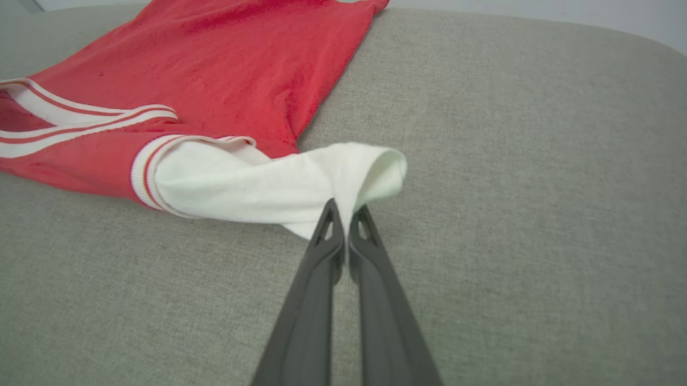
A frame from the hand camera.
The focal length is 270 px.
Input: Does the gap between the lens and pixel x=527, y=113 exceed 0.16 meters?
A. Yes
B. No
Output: A. Yes
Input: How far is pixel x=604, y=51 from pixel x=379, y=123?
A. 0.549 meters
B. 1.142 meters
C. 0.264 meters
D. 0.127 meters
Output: C. 0.264 meters
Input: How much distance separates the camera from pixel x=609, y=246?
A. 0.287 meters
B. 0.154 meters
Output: B. 0.154 meters
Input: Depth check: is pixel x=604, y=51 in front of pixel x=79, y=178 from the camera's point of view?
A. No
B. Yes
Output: A. No
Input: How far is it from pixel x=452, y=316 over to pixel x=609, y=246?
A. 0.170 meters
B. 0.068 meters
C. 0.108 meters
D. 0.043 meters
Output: C. 0.108 meters
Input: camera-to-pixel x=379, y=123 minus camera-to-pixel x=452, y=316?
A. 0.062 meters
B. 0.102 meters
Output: A. 0.062 meters
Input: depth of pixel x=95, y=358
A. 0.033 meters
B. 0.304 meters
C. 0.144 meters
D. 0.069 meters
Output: C. 0.144 meters
